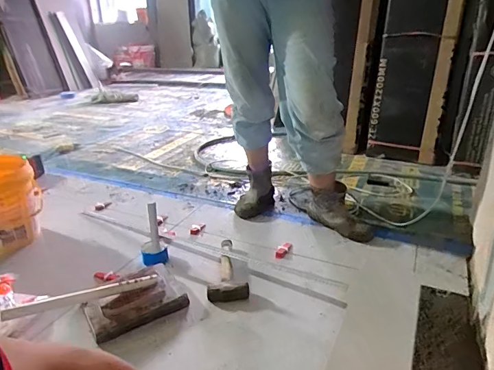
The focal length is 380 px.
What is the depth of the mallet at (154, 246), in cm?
109.5
